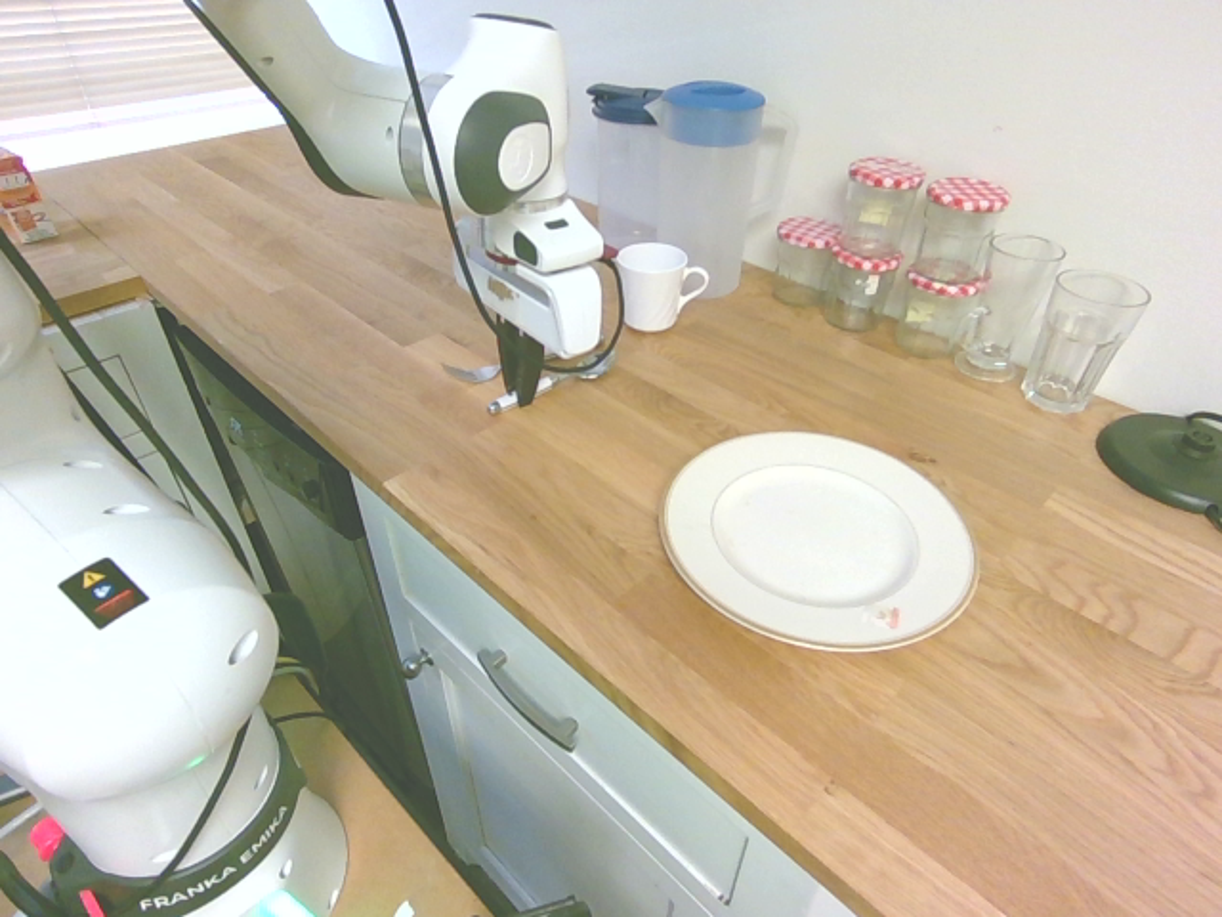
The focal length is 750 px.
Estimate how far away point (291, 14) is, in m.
0.466
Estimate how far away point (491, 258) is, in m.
0.671
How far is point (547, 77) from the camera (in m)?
0.572
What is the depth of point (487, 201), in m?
0.538
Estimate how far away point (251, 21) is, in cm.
43.1
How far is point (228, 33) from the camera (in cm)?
44.5
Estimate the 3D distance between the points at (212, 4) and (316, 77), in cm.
10.1
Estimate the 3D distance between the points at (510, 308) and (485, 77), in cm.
21.8
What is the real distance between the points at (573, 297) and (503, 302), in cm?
10.6
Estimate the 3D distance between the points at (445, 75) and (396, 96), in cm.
3.8
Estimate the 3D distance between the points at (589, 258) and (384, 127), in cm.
18.7
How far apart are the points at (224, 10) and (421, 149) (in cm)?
13.8
